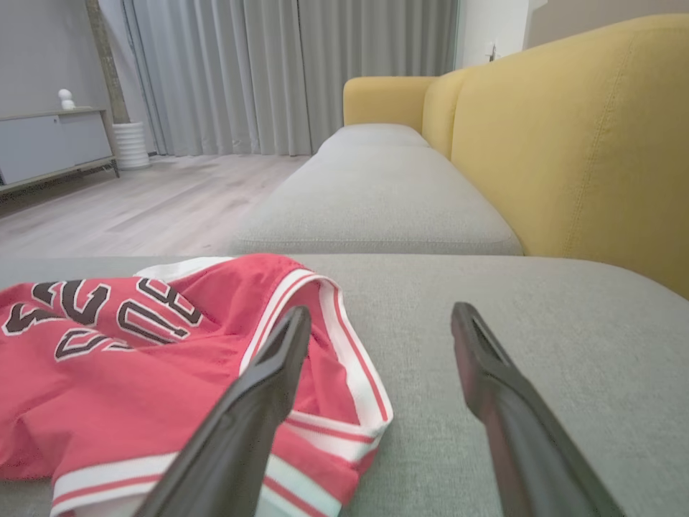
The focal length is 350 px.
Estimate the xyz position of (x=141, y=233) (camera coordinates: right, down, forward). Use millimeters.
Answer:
(-923, -110, 1706)

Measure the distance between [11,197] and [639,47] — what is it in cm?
322.0

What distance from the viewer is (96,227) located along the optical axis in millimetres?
1826

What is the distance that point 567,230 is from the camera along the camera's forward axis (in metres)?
0.556

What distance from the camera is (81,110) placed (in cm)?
254.5

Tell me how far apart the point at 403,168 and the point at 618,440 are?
0.914m

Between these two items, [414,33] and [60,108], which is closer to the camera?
[60,108]

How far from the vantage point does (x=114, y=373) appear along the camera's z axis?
20.9 cm

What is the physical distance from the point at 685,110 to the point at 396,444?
0.581 metres

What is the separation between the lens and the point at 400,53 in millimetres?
3319

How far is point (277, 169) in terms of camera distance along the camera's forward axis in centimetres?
309.1

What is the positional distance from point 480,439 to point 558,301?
0.666 ft

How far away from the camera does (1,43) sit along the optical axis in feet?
7.648

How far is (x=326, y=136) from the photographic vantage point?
366.0 centimetres

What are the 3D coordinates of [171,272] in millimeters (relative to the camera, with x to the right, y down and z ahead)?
(-157, 14, 338)

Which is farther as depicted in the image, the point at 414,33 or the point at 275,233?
the point at 414,33

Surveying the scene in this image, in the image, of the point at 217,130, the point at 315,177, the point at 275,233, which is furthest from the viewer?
the point at 217,130

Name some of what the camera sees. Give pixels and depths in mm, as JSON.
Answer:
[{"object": "jersey", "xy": [95, 359], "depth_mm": 220}]
